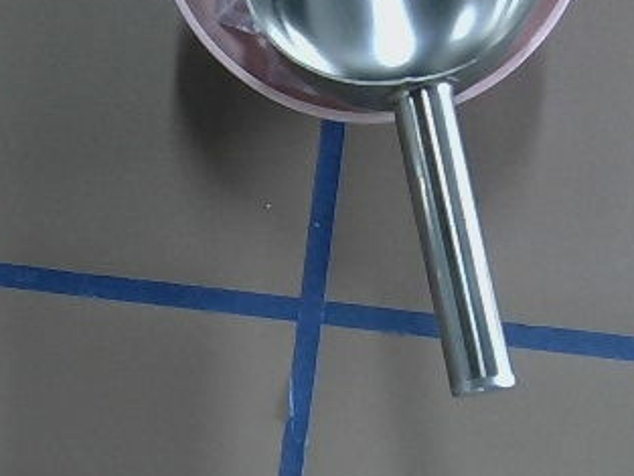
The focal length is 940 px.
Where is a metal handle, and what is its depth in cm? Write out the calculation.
Pixel: (454, 246)
Endpoints: (420, 89), (484, 390)
Size in pixels = √((484 − 420)² + (390 − 89)²) = 308 px
Physical size ≈ 9.3 cm
Depth = focal length × physical size ÷ size in pixels = 940 × 9.3 ÷ 308 = 28.4 cm
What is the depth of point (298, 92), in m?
0.33
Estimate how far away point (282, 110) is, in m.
0.39
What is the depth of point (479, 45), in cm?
29.3
